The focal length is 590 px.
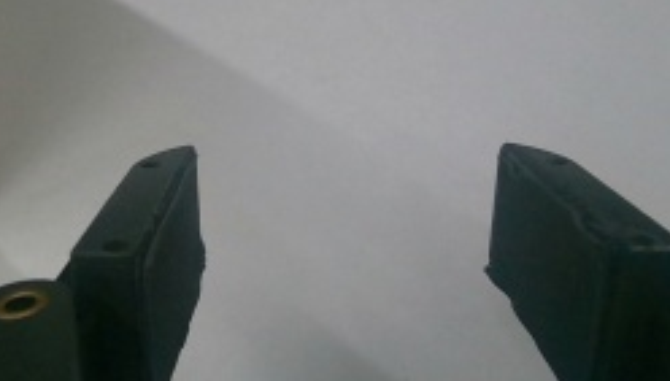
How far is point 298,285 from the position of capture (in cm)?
15.8

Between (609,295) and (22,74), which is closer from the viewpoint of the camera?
(609,295)

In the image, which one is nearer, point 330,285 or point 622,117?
point 330,285

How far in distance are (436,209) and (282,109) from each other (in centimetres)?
6.0

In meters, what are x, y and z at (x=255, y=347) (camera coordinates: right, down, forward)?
(-0.020, 0.039, 0.148)

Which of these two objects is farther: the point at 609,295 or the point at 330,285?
the point at 330,285

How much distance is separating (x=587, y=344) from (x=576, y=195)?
0.063 ft

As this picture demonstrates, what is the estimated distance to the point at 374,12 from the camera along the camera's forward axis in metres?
0.22

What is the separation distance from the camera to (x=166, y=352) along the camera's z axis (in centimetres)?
7.6

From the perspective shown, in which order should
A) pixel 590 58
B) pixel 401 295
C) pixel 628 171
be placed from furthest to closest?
pixel 590 58
pixel 628 171
pixel 401 295

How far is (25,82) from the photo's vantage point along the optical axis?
0.647 feet

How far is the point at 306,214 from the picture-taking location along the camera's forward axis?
0.17 metres

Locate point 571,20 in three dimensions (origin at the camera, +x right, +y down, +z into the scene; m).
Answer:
(0.089, -0.064, 0.222)

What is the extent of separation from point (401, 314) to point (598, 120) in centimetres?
9.6

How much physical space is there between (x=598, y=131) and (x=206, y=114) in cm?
12.6

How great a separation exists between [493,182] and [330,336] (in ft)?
0.22

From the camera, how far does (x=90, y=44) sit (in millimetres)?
209

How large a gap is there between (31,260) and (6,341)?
4.39 inches

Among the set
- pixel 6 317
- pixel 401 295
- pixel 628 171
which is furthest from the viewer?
pixel 628 171

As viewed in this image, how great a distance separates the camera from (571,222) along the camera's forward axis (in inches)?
3.07

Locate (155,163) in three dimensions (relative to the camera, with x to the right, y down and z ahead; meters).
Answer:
(-0.028, -0.004, 0.091)

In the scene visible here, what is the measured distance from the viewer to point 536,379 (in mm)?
147

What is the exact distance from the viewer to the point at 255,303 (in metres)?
0.15
